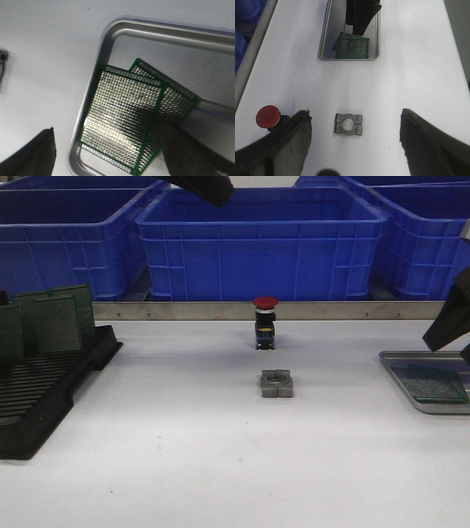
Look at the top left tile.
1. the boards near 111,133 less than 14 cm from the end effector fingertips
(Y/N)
Y.
